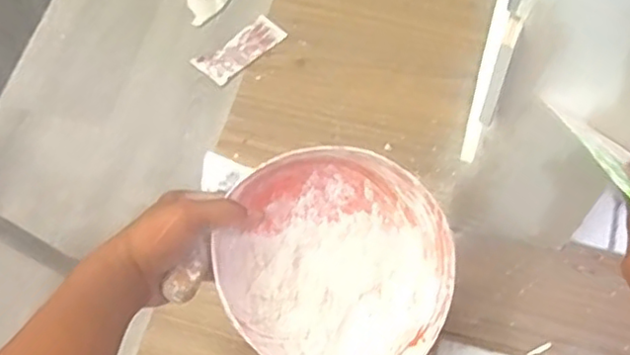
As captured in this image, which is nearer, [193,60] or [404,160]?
[404,160]

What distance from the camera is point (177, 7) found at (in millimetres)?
947

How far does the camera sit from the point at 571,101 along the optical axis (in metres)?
0.47

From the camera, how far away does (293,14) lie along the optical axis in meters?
0.93

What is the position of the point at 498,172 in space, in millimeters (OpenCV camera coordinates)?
(176, -5, 612)

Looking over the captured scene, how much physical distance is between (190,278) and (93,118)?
42.1cm

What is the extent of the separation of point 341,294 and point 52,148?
0.47m

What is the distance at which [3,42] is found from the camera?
937mm

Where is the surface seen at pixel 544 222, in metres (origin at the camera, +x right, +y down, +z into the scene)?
(0.241, 0.047, 0.661)

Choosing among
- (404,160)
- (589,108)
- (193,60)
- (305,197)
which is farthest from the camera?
(193,60)

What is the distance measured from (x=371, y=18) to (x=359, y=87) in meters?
0.11

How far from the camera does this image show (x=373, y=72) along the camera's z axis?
2.885ft

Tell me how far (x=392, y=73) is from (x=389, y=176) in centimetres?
31.3

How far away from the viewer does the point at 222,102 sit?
87.9cm

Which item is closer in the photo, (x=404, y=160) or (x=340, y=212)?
(x=340, y=212)

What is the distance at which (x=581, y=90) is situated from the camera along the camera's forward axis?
1.519 ft

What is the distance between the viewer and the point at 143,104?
0.88 meters

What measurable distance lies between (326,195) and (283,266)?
3.06 inches

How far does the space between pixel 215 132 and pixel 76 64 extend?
217 millimetres

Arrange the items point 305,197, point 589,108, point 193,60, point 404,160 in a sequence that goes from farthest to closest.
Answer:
point 193,60 → point 404,160 → point 305,197 → point 589,108

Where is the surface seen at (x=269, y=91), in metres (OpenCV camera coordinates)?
(-0.059, -0.113, 0.883)

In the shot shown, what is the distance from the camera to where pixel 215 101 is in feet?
2.89
